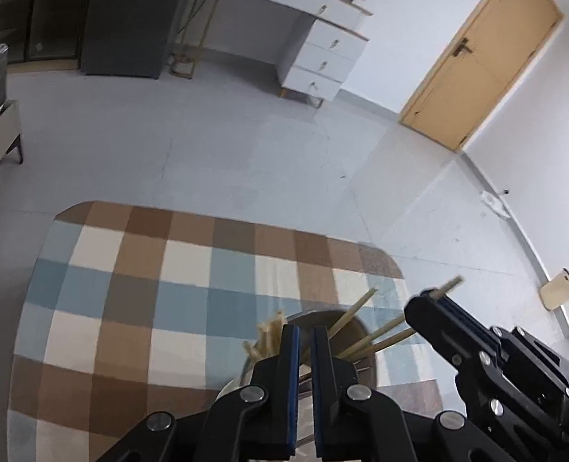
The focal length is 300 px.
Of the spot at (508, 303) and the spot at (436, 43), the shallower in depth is the spot at (508, 303).
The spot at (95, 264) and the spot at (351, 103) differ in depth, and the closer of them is the spot at (95, 264).
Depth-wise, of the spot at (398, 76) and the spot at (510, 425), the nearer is the spot at (510, 425).
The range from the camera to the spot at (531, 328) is 1.3 meters.
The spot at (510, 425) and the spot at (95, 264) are 0.4 meters apart.
